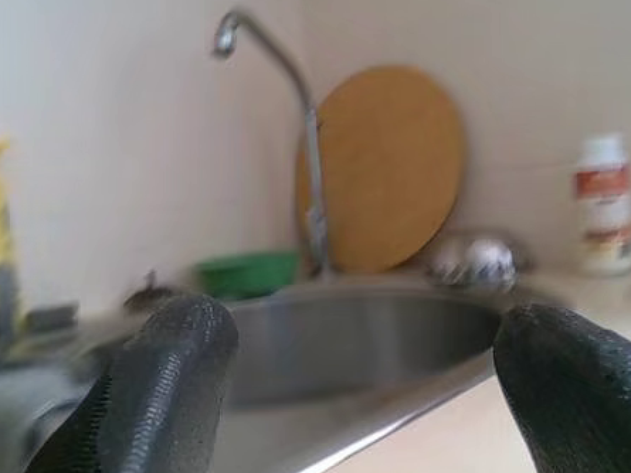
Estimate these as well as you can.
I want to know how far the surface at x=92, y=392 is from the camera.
0.068 meters
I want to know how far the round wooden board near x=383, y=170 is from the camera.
0.788 meters
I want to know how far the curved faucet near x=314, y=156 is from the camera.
0.826 meters
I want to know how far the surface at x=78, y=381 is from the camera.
0.418 meters
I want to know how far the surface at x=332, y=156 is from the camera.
0.831 meters
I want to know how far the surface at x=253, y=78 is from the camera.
0.853 meters
